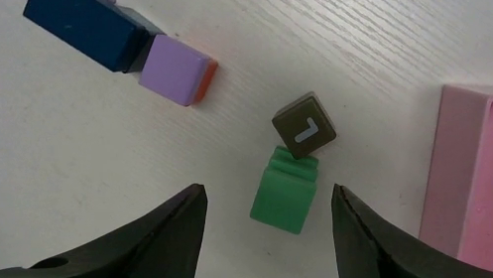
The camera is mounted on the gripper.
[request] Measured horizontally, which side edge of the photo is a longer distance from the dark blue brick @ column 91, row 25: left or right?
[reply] right
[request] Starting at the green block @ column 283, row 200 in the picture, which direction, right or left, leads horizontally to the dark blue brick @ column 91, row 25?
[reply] left
